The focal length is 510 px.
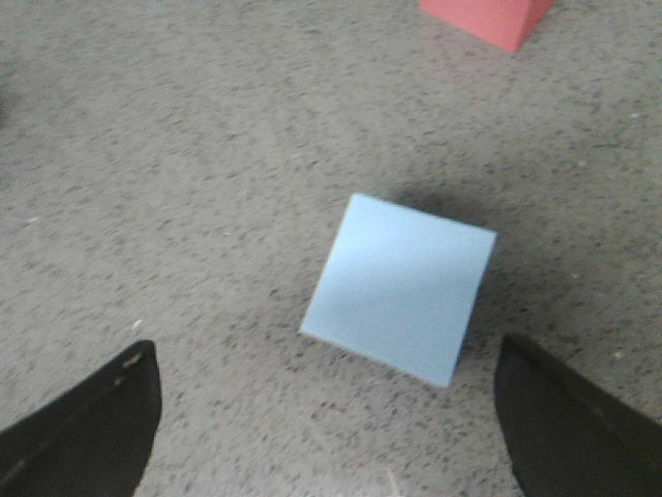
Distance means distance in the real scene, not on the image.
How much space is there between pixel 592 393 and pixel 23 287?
0.299 m

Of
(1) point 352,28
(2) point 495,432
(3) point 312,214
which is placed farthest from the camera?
(1) point 352,28

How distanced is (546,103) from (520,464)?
21.5 centimetres

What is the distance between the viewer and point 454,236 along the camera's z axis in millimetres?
199

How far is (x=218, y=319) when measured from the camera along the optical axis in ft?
0.880

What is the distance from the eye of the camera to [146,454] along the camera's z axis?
108 millimetres

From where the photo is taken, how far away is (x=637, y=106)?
10.29 inches

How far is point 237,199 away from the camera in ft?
0.934

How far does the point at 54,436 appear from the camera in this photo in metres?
0.076

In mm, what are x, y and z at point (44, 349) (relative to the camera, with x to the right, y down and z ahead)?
(-154, 61, 280)

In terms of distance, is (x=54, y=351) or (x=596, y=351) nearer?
(x=596, y=351)

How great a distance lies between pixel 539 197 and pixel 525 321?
6.3 cm

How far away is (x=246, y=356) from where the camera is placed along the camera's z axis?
0.261m

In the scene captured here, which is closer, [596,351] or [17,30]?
[596,351]

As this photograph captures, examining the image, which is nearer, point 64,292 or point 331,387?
point 331,387

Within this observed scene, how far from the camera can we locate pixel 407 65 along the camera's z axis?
0.289 m

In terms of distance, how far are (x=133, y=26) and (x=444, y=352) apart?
28.1cm

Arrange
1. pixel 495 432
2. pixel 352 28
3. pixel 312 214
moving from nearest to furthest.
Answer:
pixel 495 432, pixel 312 214, pixel 352 28

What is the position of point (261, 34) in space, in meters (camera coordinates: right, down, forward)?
(-0.041, -0.122, 0.311)

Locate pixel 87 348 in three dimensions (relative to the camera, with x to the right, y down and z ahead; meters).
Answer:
(-0.129, 0.060, 0.276)

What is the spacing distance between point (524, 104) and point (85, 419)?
0.257m

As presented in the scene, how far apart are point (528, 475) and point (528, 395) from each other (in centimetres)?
1.7

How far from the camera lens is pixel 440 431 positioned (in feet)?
0.777
